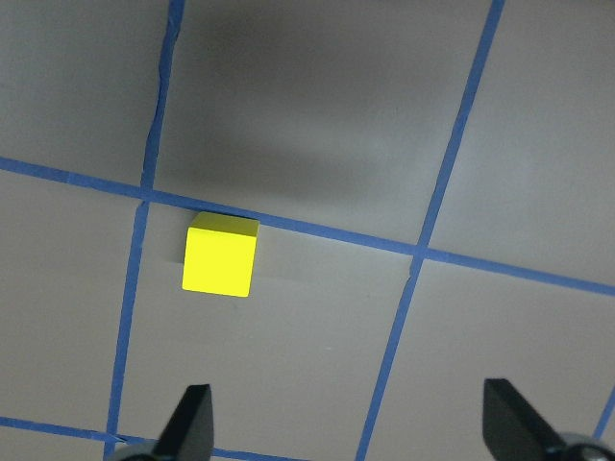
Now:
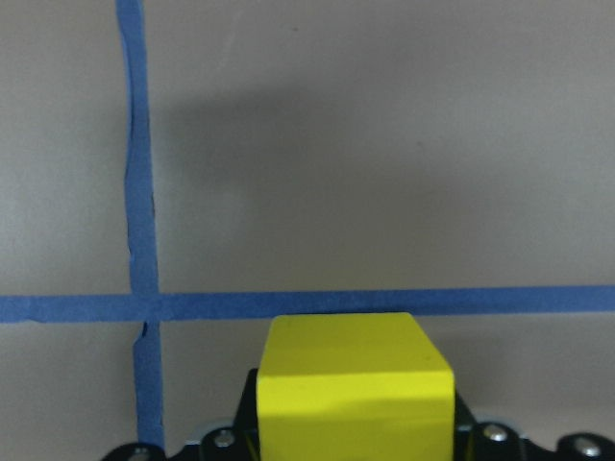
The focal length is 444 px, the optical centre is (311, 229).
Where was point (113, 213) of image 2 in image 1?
[140, 137]
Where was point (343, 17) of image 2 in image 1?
[266, 57]
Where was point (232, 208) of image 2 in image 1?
[199, 144]
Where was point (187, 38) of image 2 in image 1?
[187, 55]
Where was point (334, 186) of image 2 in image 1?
[252, 141]
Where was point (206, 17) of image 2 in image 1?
[197, 46]
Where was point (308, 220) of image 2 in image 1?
[237, 155]
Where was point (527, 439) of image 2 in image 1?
on the gripper
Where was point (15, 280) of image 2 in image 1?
[86, 163]
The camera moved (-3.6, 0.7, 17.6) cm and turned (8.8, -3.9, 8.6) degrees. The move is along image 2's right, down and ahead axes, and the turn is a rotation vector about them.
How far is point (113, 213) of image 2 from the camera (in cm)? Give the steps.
In image 1: (140, 137)
Lens distortion: small
With the camera's turn undone = (140, 137) rotated by (-8.8, 3.9, -8.6) degrees = (170, 231)
Disparity in x = 170 − 113 = 57 px
Pixels from centre = 170 − 311 = -141 px
Depth = (focal length × move right − pixels from centre × move ahead) ÷ disparity = (444 × (-3.6) − (-141) × 17.6) ÷ 57 = (-1598.4 − (-2481.6)) ÷ 57 = 883.2 ÷ 57 = 15.5 cm
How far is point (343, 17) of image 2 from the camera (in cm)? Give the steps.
In image 1: (266, 57)
Lens distortion: small
With the camera's turn undone = (266, 57) rotated by (-8.8, 3.9, -8.6) degrees = (279, 138)
Disparity in y = 138 − 17 = 121 px
Pixels from centre = 138 − 229 = -91 px
Depth = (focal length × move down − pixels from centre × move ahead) ÷ disparity = (444 × 0.7 − (-91) × 17.6) ÷ 121 = (310.8 − (-1601.6)) ÷ 121 = 1912.4 ÷ 121 = 15.8 cm
